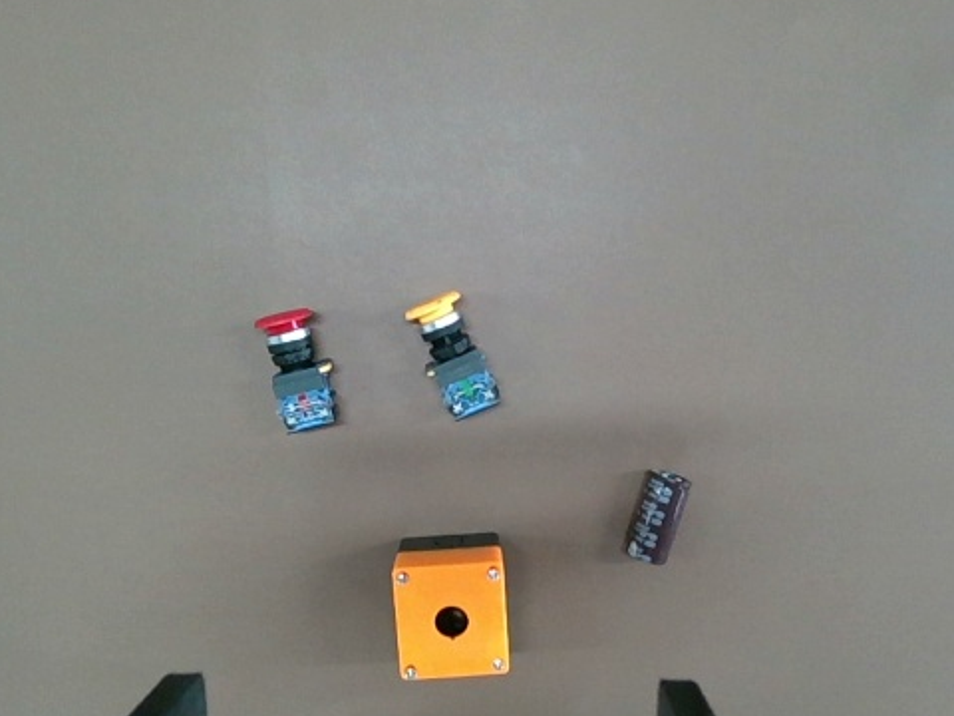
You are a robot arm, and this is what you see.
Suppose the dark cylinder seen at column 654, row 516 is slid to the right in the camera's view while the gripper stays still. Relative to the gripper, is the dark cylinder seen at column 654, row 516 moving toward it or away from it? Away from it.
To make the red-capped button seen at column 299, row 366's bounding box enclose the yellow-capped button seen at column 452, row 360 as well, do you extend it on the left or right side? Right.
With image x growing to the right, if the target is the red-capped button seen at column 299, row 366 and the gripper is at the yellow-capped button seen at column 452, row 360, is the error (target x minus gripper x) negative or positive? Negative.
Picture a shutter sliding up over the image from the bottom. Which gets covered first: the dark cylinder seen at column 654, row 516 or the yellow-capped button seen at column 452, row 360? The dark cylinder.
